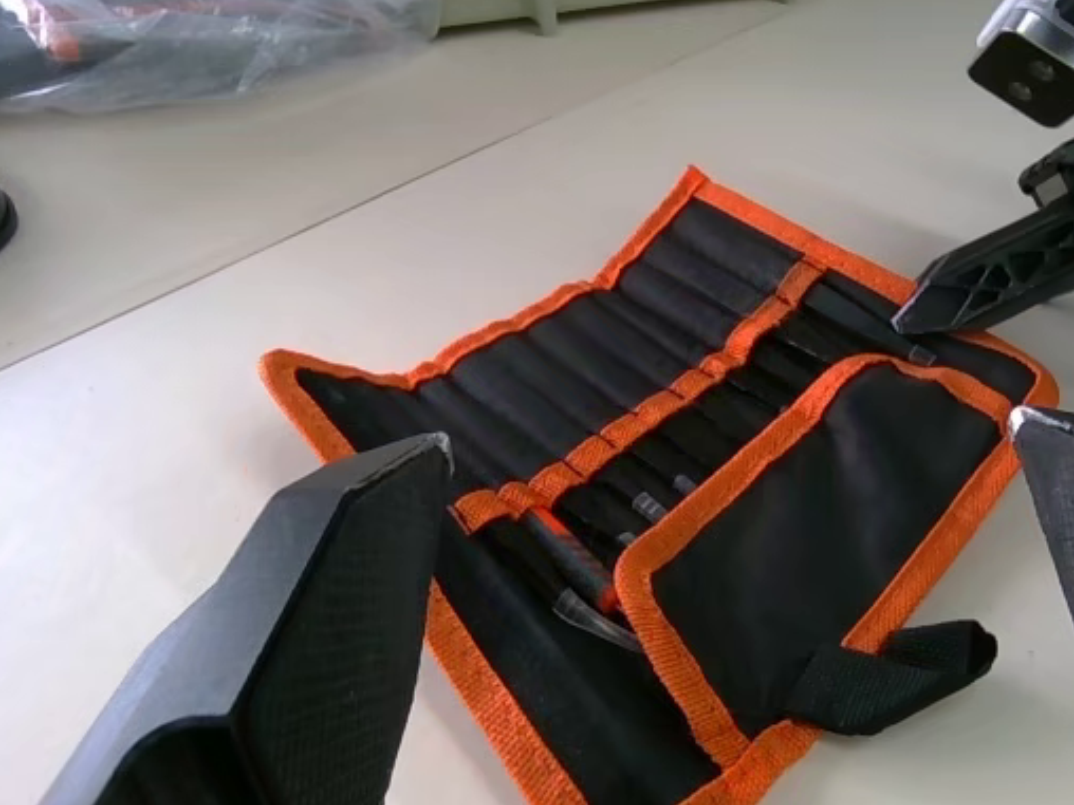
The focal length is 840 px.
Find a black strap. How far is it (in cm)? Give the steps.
Location: (848, 691)
Edge pixels: (787, 705), (994, 658)
Size in pixels = √((994 - 787)² + (705 - 658)²) = 212 px
Real size ≈ 5.3 cm
Depth = focal length × real size / size in pixels = 840 × 5.3 / 212 = 21.0 cm
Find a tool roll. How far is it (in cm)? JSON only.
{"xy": [721, 476], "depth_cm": 24.6}
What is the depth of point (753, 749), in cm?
19.0
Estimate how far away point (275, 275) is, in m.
0.32
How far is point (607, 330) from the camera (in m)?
0.30
